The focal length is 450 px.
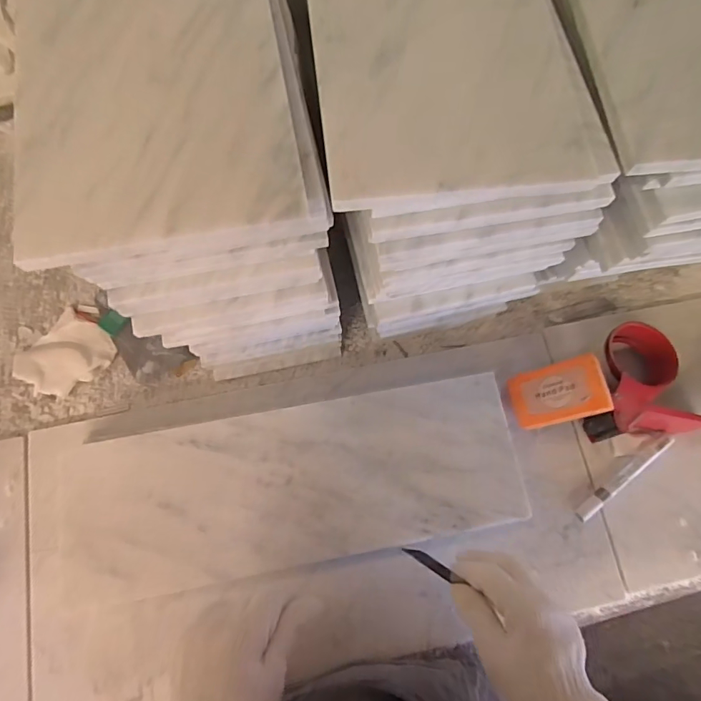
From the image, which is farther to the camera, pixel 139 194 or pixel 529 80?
pixel 529 80

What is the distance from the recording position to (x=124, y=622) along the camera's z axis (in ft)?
1.476

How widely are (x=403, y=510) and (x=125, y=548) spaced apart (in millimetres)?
269

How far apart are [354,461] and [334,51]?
349 mm

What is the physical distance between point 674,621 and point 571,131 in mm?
1323

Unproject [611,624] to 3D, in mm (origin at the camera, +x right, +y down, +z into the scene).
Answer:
(613, 643, 1052)

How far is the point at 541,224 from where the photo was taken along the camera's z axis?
0.290 meters

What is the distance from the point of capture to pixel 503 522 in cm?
44.7

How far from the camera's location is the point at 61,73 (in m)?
0.257

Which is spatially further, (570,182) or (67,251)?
(570,182)

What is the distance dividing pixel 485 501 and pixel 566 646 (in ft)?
0.443

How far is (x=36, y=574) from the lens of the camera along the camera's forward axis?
1.505ft

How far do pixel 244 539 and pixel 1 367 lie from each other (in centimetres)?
36.4

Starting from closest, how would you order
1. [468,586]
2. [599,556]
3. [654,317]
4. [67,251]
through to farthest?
[67,251] < [468,586] < [599,556] < [654,317]

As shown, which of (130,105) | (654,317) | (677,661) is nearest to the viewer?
(130,105)

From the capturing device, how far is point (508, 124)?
0.262 m

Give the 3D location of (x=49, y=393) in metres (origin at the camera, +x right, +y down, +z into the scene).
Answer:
(-0.345, 0.050, 0.514)

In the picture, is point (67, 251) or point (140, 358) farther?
point (140, 358)

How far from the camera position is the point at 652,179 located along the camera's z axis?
28.1 cm

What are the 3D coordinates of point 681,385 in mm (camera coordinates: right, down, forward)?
(405, 43, 548)

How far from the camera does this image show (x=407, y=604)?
1.521 ft

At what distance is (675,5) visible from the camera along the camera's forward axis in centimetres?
28.7

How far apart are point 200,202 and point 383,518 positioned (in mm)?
340
